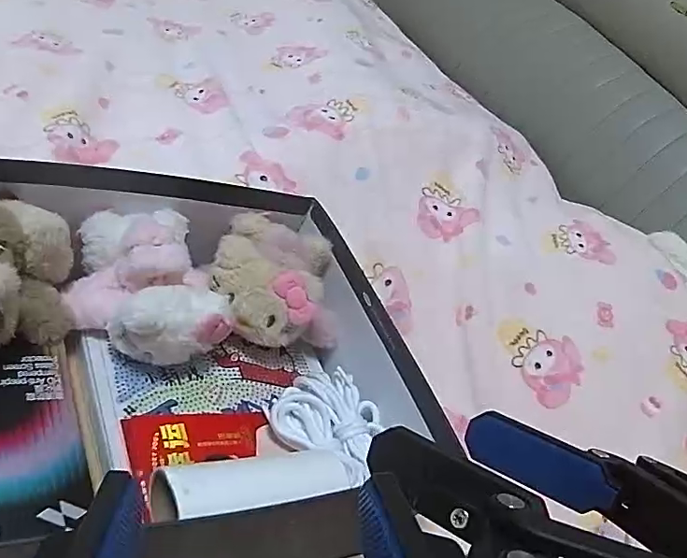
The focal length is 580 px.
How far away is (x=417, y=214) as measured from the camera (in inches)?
24.41

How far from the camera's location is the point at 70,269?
1.116 ft

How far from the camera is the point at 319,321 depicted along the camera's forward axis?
406 millimetres

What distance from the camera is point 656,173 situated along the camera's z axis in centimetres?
79.4

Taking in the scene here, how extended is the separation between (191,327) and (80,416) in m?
0.08

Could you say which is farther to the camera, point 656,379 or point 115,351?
point 656,379

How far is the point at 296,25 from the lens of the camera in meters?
0.88

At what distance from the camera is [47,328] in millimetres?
295

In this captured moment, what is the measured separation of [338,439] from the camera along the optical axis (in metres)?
0.34

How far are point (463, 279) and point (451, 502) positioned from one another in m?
0.46

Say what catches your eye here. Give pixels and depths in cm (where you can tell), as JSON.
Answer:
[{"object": "grey headboard", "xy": [622, 124], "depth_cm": 84.7}, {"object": "red packet", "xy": [197, 447]}, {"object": "white roll", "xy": [249, 491], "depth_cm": 26.3}]

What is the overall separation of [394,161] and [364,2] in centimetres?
66.0

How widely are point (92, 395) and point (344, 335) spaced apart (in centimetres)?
18.2

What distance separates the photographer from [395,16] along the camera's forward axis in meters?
1.22

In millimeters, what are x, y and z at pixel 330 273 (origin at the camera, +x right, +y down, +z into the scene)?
(-10, -4, 428)

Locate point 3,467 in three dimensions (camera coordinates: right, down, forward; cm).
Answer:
(-16.5, 9.1, 23.5)

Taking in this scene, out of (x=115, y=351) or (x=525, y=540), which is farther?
(x=115, y=351)

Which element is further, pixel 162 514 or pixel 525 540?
pixel 162 514
